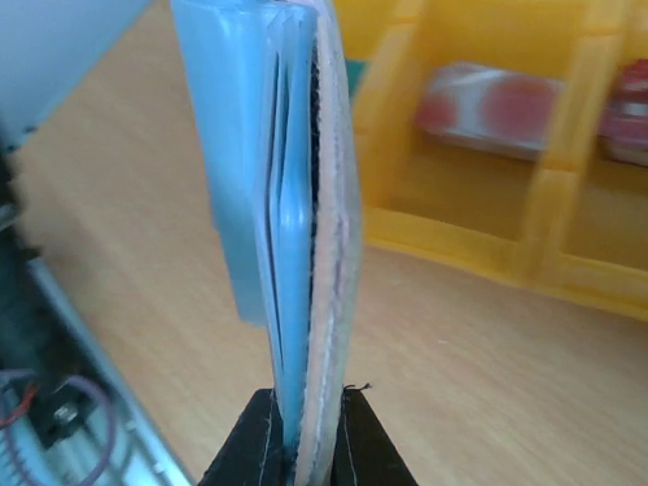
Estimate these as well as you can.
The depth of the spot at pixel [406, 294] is 35.6 cm.
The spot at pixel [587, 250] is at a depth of 32.6 cm.
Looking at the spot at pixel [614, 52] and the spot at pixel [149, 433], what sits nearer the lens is the spot at pixel [614, 52].
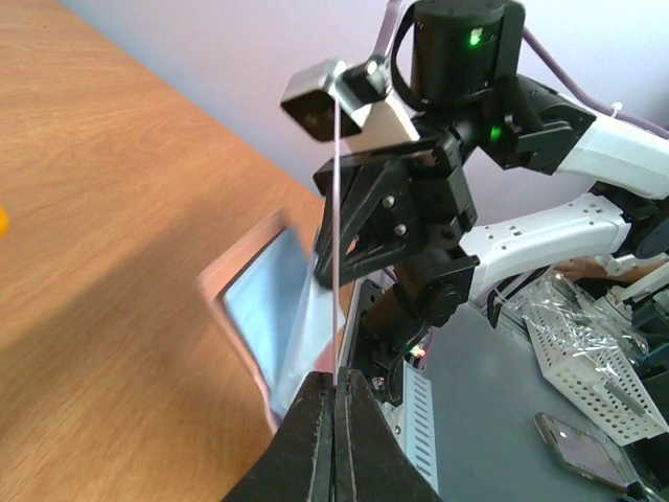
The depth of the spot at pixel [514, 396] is 61.3 cm.
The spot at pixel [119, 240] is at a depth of 37.3 cm.
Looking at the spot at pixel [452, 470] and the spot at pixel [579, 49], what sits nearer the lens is the spot at pixel [452, 470].
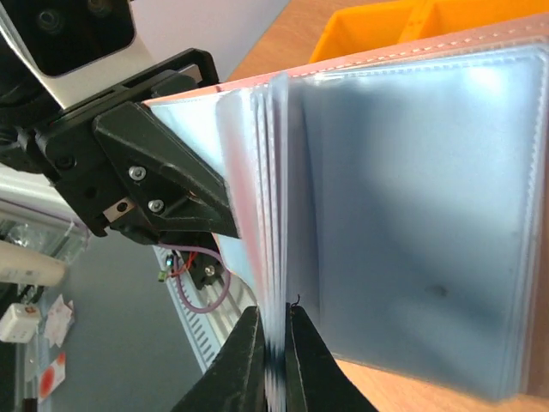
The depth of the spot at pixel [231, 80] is 66.4 cm.
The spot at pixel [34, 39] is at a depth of 11.7 cm.
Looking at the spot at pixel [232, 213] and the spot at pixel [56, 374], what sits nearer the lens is the spot at pixel [232, 213].
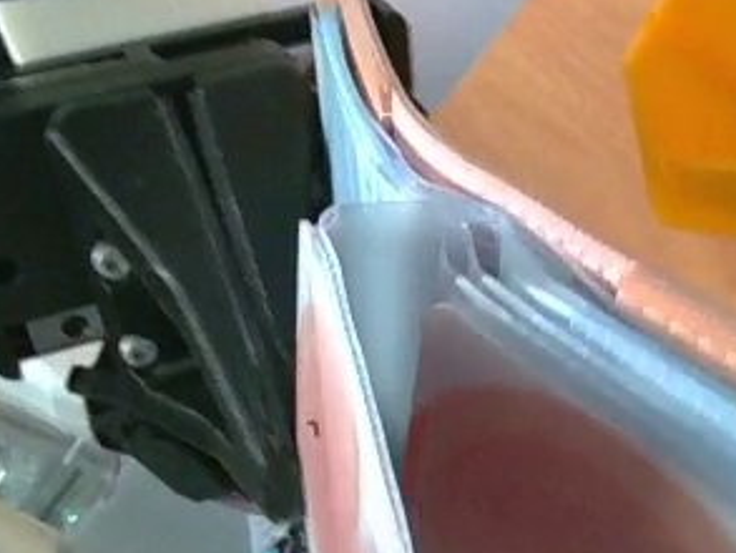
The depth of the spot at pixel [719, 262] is 38.8 cm.
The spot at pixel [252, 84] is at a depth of 17.9 cm.
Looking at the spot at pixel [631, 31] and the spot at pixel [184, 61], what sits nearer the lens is the spot at pixel [184, 61].
